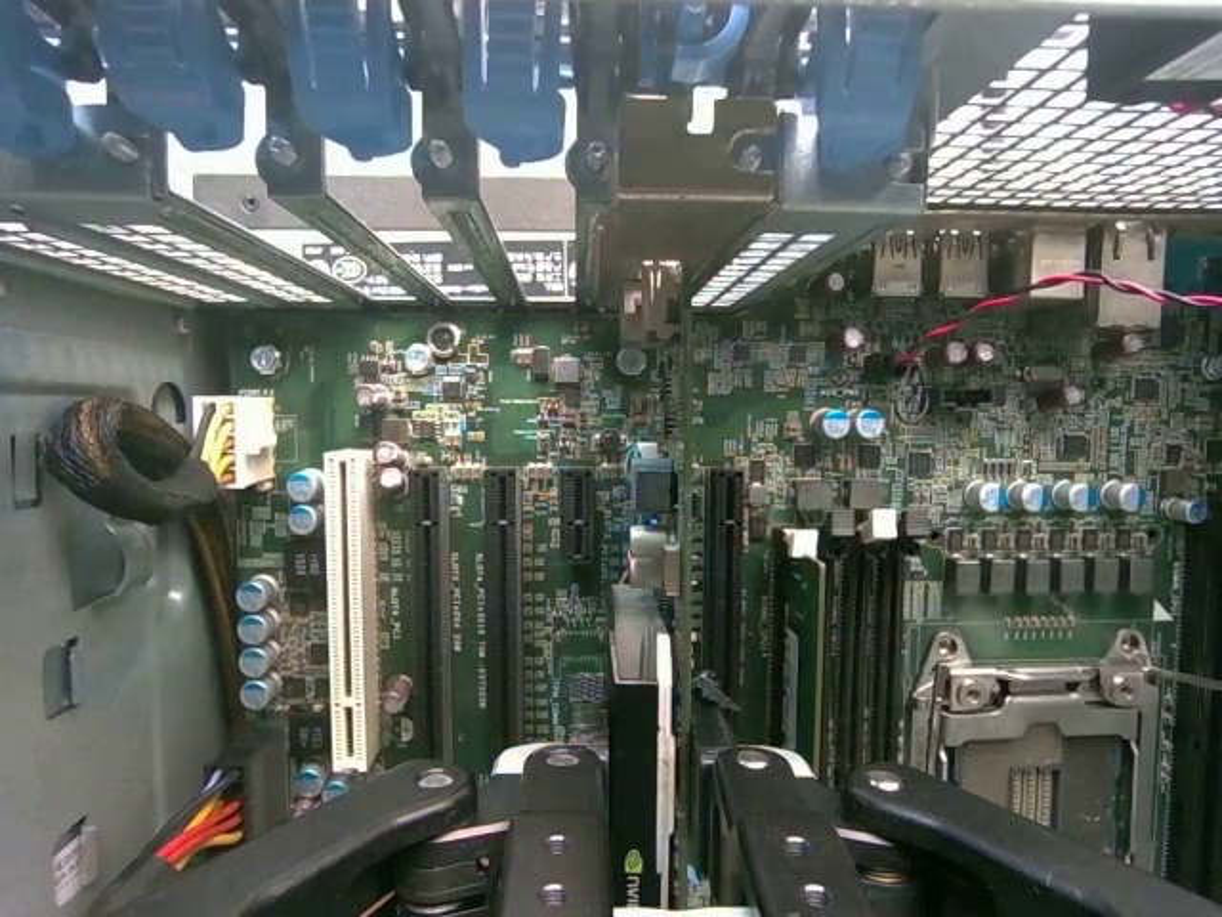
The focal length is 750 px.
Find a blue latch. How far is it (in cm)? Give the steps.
Pixel: (518, 75)
Opposite edges: (463, 84), (560, 84)
Apparent size = 560 - 463 = 97 px
Real size: about 1.1 cm
Distance = focal length * real size / apparent size = 750 * 1.1 / 97 = 8.5 cm
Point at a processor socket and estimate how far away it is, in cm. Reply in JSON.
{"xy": [1030, 736], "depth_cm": 21.9}
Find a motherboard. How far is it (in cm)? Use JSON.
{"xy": [575, 392], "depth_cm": 20.9}
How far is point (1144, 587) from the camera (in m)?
0.214
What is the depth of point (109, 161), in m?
0.096
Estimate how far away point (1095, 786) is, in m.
0.222
